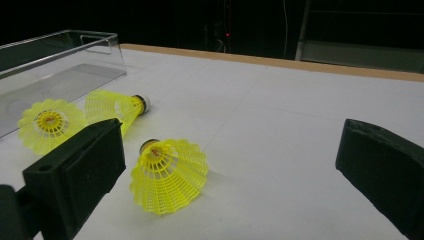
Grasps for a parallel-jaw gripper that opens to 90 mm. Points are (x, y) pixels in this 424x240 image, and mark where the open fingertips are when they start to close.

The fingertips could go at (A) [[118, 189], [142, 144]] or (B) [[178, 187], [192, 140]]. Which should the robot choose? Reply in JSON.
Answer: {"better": "B", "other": "slips"}

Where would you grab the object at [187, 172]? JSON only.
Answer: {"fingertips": [[127, 169], [223, 163]]}

